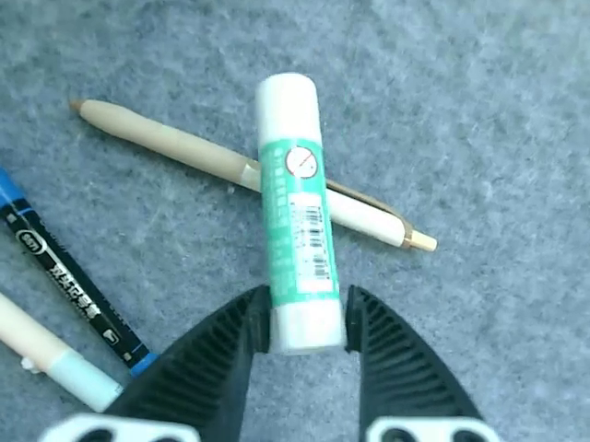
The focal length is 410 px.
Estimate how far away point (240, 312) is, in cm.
11.4
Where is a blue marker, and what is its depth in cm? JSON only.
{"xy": [17, 212], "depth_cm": 14.8}
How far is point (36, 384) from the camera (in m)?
0.164
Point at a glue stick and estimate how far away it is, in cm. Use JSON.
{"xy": [308, 318], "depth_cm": 11.2}
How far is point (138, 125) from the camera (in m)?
0.150
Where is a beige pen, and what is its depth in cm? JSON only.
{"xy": [355, 211], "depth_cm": 15.3}
